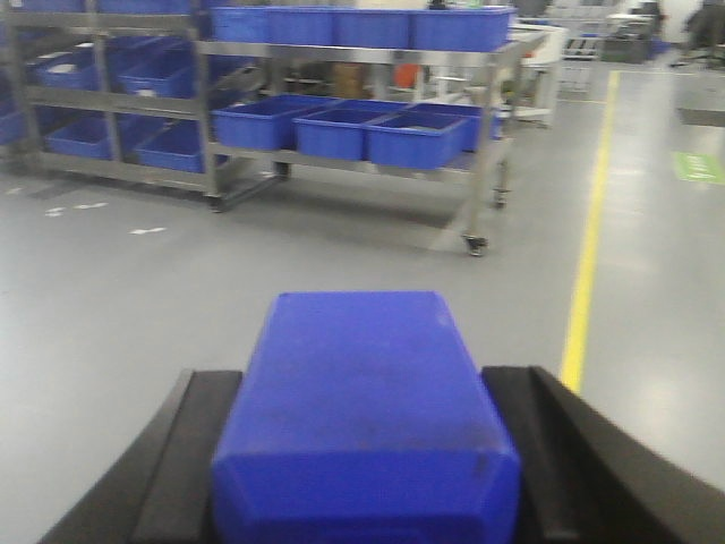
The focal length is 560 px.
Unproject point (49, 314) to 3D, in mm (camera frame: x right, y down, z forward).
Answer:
(-1125, 220, 2032)

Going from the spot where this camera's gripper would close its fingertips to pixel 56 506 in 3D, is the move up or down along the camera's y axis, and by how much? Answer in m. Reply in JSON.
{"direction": "down", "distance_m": 0.547}

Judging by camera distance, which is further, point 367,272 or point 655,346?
point 367,272

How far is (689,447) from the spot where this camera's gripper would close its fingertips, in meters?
1.650

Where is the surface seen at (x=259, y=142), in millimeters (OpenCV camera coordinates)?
(-494, -532, 2698)

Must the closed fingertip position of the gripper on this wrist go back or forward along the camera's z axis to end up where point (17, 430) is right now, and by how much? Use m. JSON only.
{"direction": "forward", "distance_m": 1.385}

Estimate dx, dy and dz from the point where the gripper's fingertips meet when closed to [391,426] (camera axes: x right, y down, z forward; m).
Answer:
(0.005, -0.002, -0.029)

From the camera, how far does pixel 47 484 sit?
52.93 inches

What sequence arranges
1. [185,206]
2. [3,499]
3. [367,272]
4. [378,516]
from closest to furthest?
[378,516], [3,499], [367,272], [185,206]

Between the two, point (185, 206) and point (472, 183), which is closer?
point (472, 183)

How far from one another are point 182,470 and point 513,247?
258.4 cm

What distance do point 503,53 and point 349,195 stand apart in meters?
1.259

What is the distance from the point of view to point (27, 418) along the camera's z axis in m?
1.545

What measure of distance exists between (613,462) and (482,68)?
2.410 metres

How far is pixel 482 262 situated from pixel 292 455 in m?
2.403

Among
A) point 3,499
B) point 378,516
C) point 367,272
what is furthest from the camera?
point 367,272

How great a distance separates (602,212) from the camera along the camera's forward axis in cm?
297.5

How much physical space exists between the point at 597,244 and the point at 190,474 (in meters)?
2.744

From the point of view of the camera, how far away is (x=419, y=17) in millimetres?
2291

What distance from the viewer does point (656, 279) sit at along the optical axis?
2302 mm

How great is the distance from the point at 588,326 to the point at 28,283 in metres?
2.140

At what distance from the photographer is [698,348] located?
6.118ft

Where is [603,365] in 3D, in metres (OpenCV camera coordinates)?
(0.754, 0.353, 1.780)

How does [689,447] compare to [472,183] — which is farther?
[472,183]

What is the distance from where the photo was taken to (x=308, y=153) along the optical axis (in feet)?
8.610

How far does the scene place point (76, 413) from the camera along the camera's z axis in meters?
1.566

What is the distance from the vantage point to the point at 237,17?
8.624 ft
